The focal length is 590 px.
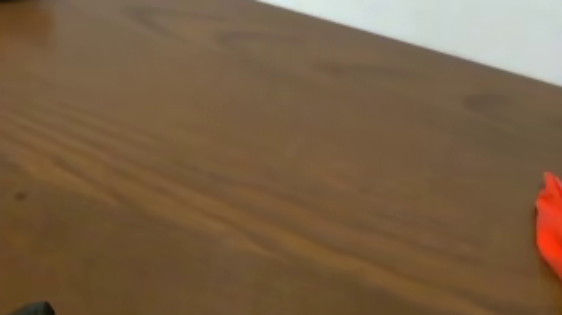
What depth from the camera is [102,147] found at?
1.316ft

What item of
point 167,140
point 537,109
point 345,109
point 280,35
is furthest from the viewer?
point 280,35

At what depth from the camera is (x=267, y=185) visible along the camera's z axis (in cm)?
39.0

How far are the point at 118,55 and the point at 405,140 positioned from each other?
248 millimetres

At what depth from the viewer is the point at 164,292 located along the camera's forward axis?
1.020ft

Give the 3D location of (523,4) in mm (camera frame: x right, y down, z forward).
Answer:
(234, -148, 541)

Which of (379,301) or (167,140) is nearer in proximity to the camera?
(379,301)

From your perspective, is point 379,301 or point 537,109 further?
point 537,109

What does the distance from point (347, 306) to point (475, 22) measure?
1.203 ft

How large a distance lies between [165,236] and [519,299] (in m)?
0.206

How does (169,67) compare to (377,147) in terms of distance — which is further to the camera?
(169,67)

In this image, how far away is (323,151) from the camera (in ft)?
1.406

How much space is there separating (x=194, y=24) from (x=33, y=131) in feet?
0.702

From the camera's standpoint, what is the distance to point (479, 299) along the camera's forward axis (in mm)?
329

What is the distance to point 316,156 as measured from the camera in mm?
421

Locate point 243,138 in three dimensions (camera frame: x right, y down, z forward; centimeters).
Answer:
(-2.5, -1.4, 42.9)

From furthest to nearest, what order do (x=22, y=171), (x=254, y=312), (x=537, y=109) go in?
1. (x=537, y=109)
2. (x=22, y=171)
3. (x=254, y=312)

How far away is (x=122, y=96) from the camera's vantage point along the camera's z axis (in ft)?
1.487

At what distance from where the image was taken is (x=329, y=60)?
0.547 m

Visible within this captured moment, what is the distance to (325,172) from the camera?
1.339ft

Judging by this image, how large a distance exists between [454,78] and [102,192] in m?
0.344

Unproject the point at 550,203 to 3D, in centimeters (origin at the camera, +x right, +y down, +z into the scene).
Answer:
(19.1, 3.3, 40.1)

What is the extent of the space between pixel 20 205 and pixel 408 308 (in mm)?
224
